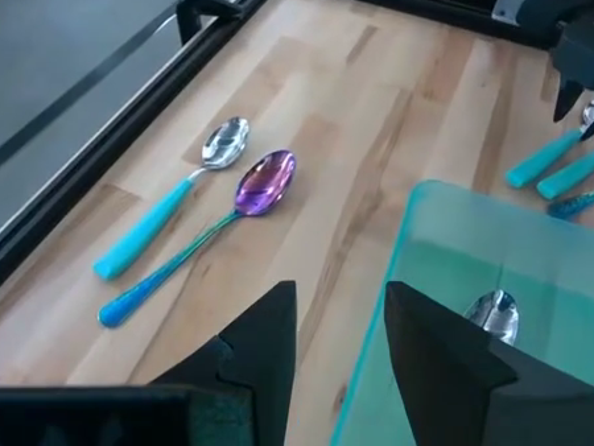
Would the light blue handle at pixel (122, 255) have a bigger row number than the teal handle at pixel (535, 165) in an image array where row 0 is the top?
yes
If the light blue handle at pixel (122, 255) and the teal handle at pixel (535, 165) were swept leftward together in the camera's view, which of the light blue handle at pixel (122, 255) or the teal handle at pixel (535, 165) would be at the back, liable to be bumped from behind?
the teal handle
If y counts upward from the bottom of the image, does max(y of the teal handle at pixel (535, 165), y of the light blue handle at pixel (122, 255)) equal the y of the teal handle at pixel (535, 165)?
yes
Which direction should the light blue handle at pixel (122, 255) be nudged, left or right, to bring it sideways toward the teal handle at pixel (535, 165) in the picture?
right
